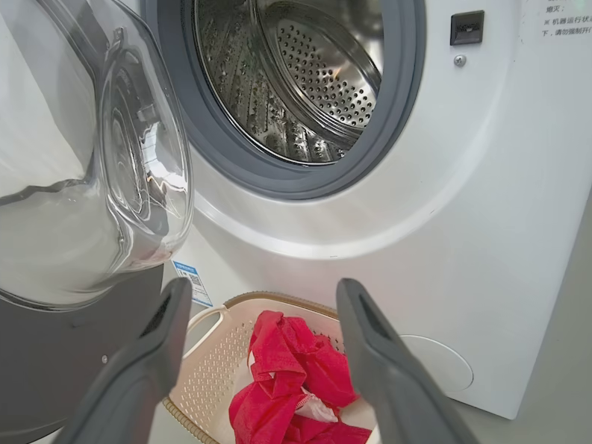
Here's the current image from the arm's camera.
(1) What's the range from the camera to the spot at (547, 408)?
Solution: 19.7 inches
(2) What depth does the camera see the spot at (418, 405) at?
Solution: 2.6 inches
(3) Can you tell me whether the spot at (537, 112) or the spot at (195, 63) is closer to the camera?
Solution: The spot at (537, 112)
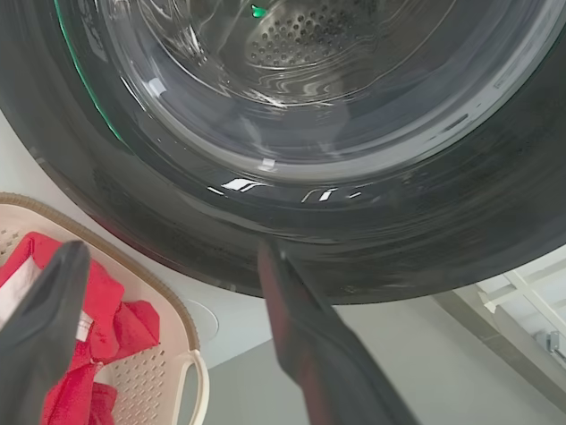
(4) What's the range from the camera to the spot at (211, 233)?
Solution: 15.7 inches
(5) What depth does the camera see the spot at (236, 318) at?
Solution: 20.8 inches
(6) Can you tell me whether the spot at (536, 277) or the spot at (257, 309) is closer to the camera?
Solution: The spot at (257, 309)
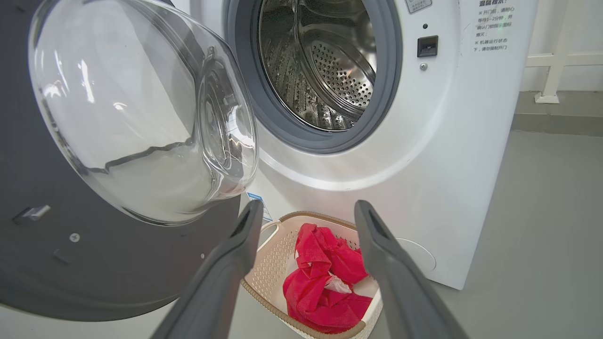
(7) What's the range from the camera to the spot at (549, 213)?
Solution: 22.6 inches
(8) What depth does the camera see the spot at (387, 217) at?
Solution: 17.6 inches
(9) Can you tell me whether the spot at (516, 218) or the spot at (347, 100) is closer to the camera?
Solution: The spot at (516, 218)
